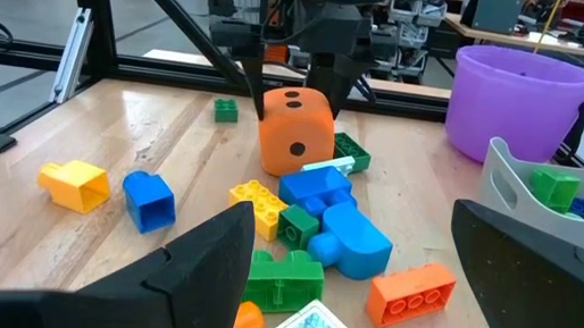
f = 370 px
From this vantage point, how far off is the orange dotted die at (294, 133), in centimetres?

Depth: 39.0 cm.

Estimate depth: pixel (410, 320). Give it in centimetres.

27.5 cm or so.

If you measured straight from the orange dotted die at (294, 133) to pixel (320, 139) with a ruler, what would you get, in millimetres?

It comes to 29 mm.

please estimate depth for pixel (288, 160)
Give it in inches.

About 16.0 in.

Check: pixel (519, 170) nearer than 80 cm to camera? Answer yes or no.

Yes.

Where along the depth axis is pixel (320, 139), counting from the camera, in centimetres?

Looks like 39.6 cm.

